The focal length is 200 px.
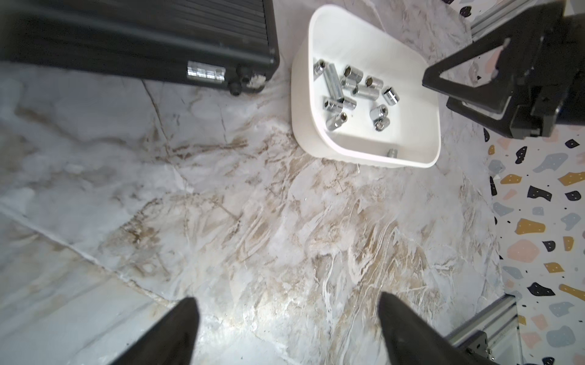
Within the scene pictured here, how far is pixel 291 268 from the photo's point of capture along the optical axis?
0.251 meters

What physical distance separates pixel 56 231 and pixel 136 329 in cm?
9.8

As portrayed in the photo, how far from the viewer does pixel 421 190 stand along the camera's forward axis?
39.2 centimetres

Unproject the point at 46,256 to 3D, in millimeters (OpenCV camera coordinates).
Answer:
(-186, 47, 157)

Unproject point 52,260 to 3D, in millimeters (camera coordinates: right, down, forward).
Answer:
(-183, 50, 158)

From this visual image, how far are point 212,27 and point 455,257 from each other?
1.813 ft

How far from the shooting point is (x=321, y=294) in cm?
26.7

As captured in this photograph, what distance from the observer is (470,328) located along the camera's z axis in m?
0.426

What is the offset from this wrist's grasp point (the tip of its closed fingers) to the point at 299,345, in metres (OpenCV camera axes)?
(0.013, 0.126, 0.152)

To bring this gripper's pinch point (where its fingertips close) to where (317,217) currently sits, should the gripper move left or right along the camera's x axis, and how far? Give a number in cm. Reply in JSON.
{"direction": "right", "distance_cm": 3.7}

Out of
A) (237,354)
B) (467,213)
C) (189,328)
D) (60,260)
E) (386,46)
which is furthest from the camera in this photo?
(467,213)

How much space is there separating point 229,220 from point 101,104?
0.486ft

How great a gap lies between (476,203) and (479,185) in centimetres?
4.8

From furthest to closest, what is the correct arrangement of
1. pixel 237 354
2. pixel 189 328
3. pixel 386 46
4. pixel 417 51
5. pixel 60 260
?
pixel 417 51, pixel 386 46, pixel 237 354, pixel 60 260, pixel 189 328

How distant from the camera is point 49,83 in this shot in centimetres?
16.6

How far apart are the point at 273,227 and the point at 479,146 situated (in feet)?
1.957

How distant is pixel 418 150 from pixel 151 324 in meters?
0.403

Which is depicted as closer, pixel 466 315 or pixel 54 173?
pixel 54 173

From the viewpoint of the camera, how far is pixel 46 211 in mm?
159

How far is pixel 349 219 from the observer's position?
30.2 cm

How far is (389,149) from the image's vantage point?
35.4 cm

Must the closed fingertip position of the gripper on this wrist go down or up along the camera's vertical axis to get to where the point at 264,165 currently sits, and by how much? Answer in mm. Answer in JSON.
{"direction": "up", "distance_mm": 78}

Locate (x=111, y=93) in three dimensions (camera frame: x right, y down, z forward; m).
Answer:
(-0.159, -0.081, 0.184)

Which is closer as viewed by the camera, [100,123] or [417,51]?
[100,123]

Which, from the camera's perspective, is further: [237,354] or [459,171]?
[459,171]

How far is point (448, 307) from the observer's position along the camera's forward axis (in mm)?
401

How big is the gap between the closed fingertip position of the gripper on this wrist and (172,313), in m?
0.049
